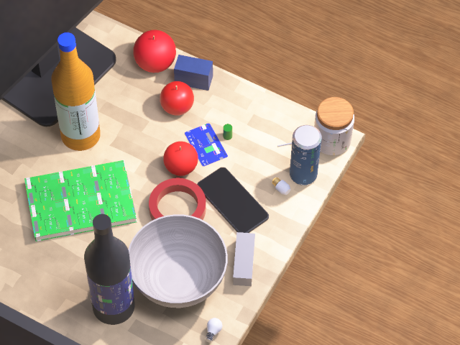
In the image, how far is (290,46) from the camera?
375.3 centimetres

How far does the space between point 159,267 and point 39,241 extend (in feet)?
0.747

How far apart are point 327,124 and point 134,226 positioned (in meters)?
0.404

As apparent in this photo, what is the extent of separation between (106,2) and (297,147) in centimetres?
140.1

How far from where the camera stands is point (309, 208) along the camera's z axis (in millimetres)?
2644

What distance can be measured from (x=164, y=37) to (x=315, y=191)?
1.406 ft

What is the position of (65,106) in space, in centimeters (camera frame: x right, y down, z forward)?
(-30.0, -12.0, 258.6)

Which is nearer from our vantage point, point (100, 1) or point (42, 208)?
point (42, 208)

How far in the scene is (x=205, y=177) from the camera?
8.762ft

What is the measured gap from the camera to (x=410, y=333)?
3.313 metres

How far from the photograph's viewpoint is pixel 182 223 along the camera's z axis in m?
2.561

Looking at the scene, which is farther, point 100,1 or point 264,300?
point 100,1

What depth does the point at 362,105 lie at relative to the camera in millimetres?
3655

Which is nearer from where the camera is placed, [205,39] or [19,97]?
[19,97]

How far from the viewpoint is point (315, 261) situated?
341.3 cm

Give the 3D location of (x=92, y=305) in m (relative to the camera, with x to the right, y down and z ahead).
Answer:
(-0.244, 0.236, 2.506)

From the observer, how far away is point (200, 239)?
101.12 inches
